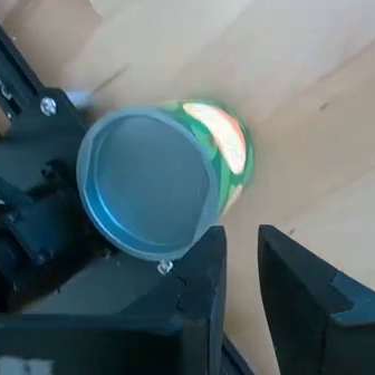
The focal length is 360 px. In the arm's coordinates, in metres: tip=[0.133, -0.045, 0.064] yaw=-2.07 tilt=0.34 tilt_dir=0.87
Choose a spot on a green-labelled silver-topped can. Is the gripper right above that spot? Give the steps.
Green-labelled silver-topped can: at (167, 183)
Where the gripper would land: (278, 171)
Error right in the image ≈ -0.040 m
Error up in the image ≈ 0.004 m
Image right, in the arm's axes = (cos(yaw), sin(yaw)) = (cos(-2.07), sin(-2.07)) = (-0.479, -0.878)
Image up, in the arm's axes = (-sin(yaw), cos(yaw)) = (0.878, -0.479)
Move = error right × image right + error up × image up = -0.040 × (-0.479, -0.878) + 0.004 × (0.878, -0.479) = (0.023, 0.033) m
New position = tip + move = (0.133, -0.045) + (0.023, 0.033) = (0.156, -0.012) m
Length of the move = √(0.023² + 0.033²) = 0.040 m
Lined up (within 0.02 m)? 0.040 ≥ 0.02, so no
